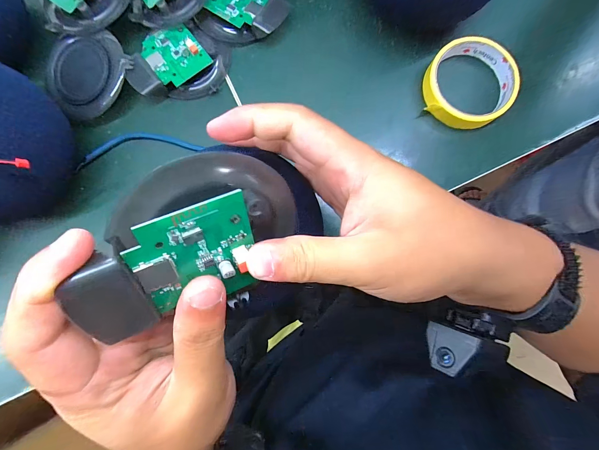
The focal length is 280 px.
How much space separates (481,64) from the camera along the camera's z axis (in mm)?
294

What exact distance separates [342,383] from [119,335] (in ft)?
0.73

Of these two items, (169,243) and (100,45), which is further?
(100,45)

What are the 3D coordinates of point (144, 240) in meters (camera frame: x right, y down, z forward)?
(-0.063, 0.006, 0.115)

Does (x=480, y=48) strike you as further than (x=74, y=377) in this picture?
Yes

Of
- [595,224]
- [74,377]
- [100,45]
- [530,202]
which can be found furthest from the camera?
[530,202]

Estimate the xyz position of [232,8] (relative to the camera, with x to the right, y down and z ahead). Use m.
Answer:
(-0.067, -0.215, 0.280)

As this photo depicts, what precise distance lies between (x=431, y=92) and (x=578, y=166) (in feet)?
1.14

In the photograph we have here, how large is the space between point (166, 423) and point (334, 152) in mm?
157

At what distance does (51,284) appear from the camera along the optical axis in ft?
0.33

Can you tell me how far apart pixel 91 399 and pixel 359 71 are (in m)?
0.33

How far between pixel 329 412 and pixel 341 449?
0.03m

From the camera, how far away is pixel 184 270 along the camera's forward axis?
13.2cm

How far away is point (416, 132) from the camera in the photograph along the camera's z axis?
0.959ft

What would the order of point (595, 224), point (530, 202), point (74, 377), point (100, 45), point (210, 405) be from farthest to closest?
point (530, 202) → point (595, 224) → point (100, 45) → point (210, 405) → point (74, 377)

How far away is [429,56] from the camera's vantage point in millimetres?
291

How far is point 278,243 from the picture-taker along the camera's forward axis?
0.14 m

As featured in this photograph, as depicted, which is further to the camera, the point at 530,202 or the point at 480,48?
the point at 530,202

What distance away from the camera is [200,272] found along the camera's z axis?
0.449 feet

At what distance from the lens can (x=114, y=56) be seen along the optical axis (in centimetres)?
27.1

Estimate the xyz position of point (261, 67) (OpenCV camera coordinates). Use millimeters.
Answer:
(-40, -166, 297)

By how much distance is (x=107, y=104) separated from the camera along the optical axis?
0.28 m

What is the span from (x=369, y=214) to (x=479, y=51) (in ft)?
0.89
